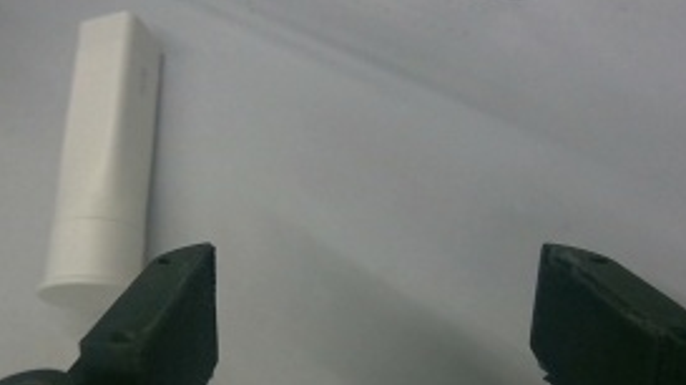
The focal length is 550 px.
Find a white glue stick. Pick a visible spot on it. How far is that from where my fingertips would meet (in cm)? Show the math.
Where the fingertips would meet: pixel (369, 280), depth: about 11.2 cm
White glue stick: pixel (94, 262), depth: about 13.8 cm
Forward = object depth - fingertip depth = 13.8 - 11.2 = 2.6 cm
Right of the fingertips: about -6.7 cm
Down from the fingertips: about -0.3 cm
Total distance = sqrt(forward^2 + right^2 + down^2) = sqrt(2.6^2 + (-6.7)^2 + (-0.3)^2) = 7.2 cm
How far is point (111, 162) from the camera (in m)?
0.15
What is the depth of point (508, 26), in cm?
15.4
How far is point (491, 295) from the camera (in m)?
0.13
